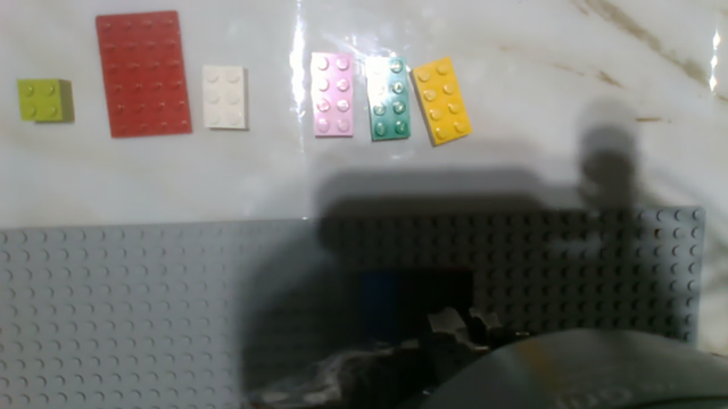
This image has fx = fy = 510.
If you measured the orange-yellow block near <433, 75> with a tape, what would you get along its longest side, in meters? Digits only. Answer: 0.032
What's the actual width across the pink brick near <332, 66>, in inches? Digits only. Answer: 0.6
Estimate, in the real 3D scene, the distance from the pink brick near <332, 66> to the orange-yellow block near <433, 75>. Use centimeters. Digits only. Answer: 4.1
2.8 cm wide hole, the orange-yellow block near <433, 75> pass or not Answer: yes
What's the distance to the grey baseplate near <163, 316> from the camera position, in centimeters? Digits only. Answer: 22.3
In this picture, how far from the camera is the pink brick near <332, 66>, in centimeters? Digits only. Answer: 20.6
